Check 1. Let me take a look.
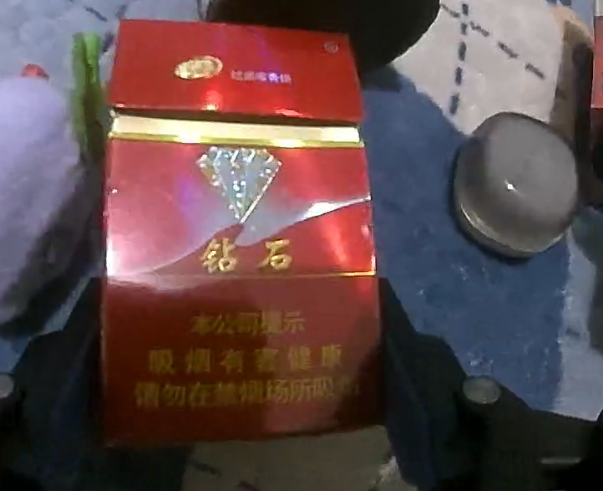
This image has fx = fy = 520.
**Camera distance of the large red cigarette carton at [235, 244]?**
0.097 meters.

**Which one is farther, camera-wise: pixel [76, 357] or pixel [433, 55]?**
Pixel [433, 55].

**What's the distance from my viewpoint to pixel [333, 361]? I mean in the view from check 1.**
0.100 meters.

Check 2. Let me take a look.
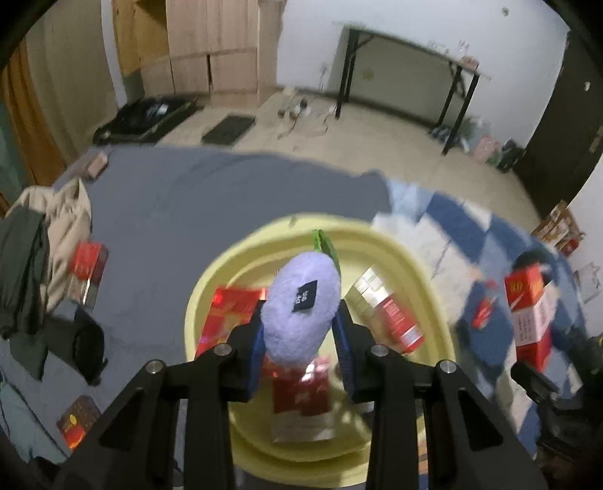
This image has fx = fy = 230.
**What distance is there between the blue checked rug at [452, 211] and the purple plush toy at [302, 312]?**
0.348 meters.

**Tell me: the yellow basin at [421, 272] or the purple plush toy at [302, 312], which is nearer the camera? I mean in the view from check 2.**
The purple plush toy.

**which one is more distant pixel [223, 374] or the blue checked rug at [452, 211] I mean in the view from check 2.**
The blue checked rug at [452, 211].

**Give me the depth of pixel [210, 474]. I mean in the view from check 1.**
0.134 meters.

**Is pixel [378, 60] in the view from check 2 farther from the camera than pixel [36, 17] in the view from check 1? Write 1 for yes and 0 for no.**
1

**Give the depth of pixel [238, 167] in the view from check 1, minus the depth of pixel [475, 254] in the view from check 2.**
-0.175 meters.

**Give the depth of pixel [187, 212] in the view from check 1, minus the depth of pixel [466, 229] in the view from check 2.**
-0.203 meters.

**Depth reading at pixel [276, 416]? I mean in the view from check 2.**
0.167 meters.

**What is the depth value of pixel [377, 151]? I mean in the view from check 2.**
1.194 meters.

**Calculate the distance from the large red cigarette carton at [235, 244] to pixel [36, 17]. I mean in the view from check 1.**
0.110 meters.

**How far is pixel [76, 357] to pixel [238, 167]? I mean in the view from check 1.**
0.048 meters.

